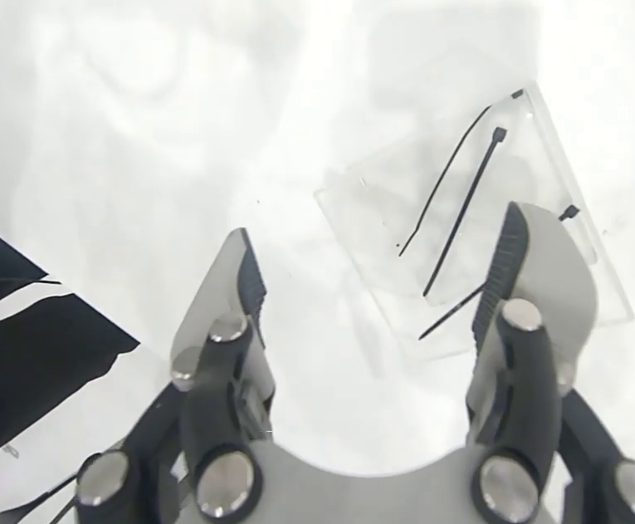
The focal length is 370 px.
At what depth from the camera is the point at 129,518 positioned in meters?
0.073

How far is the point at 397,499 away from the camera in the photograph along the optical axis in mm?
59

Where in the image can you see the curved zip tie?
(442,176)

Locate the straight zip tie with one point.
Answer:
(462,212)

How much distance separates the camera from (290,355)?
26.5 cm

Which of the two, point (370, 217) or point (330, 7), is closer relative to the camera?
point (330, 7)

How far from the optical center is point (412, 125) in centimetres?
15.9

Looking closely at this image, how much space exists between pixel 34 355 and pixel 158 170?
27.24 inches

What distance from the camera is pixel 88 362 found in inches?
33.77

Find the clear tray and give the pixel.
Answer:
[363,204]

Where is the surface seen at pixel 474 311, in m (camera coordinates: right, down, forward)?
(0.083, 0.025, 0.187)

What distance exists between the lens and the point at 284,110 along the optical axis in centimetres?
18.5

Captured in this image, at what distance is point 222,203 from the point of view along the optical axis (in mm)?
232

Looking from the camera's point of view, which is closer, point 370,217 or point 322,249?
point 370,217

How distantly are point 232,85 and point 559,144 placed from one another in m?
0.161

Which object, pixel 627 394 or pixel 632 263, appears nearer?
pixel 632 263

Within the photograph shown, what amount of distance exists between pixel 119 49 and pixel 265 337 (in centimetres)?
19.5

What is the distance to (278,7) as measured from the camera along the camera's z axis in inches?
6.42

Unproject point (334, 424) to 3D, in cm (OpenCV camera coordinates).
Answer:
(1.5, 11.4, 27.7)

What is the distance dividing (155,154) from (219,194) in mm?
49
